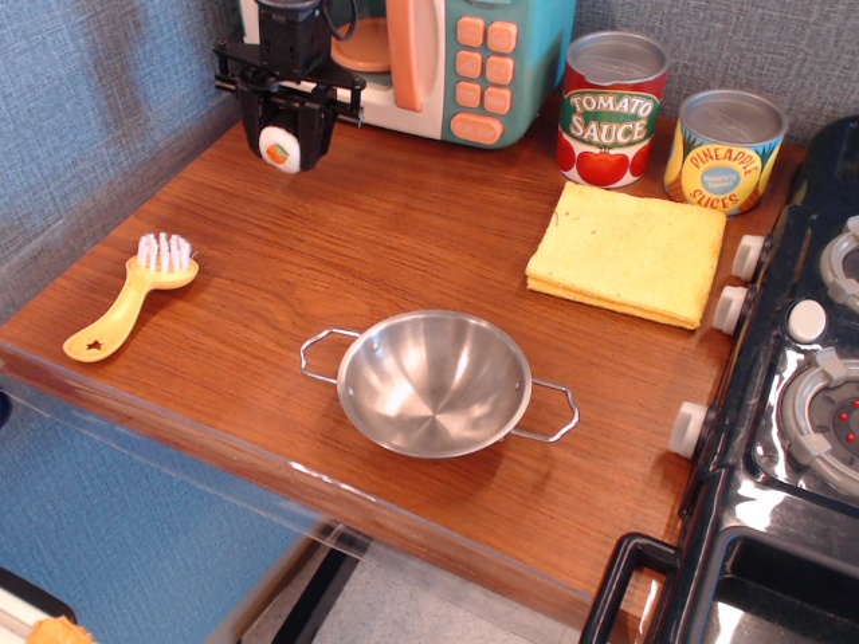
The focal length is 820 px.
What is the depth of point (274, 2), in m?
0.465
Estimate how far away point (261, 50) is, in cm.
49.5
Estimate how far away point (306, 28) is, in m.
0.485
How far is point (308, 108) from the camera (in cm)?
50.6
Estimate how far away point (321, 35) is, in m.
0.508
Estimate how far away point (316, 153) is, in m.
0.528
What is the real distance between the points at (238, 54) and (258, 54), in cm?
1.2
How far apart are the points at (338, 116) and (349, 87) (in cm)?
2.3
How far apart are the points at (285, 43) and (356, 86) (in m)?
0.048
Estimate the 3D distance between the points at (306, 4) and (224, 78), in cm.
8.8
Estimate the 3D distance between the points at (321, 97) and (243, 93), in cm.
5.1
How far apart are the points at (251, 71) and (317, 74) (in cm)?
4.7
